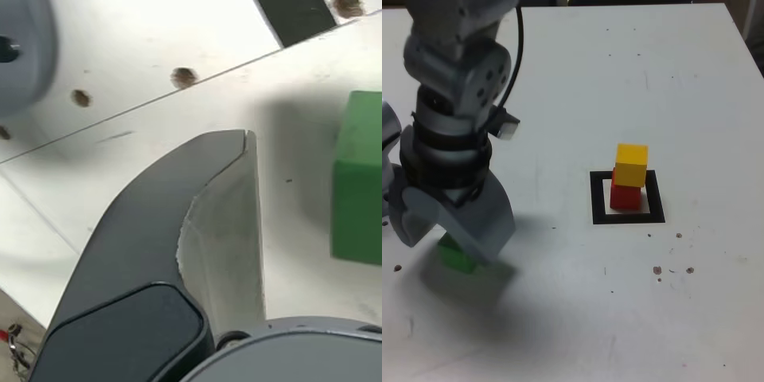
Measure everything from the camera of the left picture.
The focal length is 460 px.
Tell me the distance from the camera to the point at column 223, row 45. Tell me briefly.
Answer:
About 0.156 meters from the camera.
How far does the point at column 28, row 174 lie from the point of view of this shot? Tell me briefly.
Answer:
About 0.249 meters from the camera.
which one is more distant the point at column 225, row 4 or the point at column 288, row 167
Tell me briefly.
Answer:
Probably the point at column 288, row 167.
